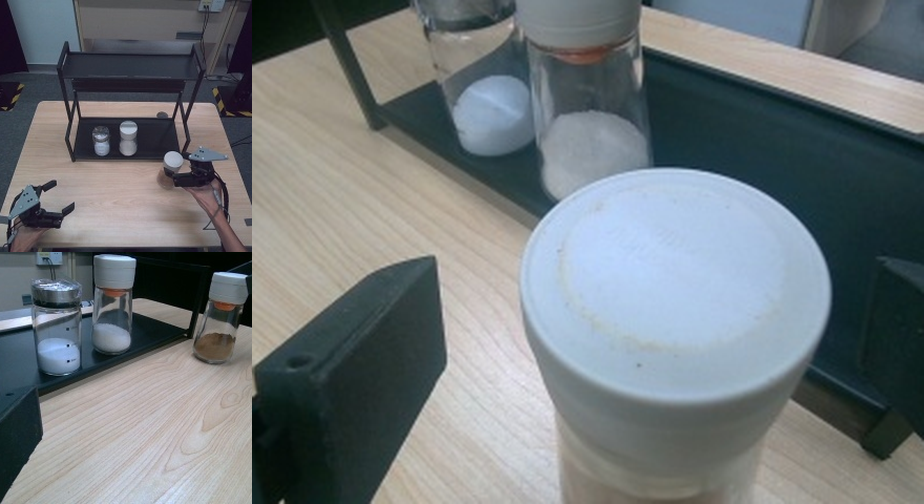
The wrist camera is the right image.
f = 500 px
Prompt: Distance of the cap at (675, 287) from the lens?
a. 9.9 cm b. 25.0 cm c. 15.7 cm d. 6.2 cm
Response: a. 9.9 cm

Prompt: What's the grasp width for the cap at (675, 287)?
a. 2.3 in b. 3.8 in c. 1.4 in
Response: a. 2.3 in

